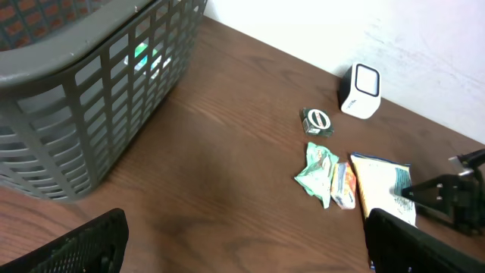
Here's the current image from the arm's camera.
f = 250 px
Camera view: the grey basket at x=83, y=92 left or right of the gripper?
Left.

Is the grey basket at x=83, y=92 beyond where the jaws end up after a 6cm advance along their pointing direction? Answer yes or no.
Yes.

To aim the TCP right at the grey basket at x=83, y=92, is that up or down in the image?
Up.

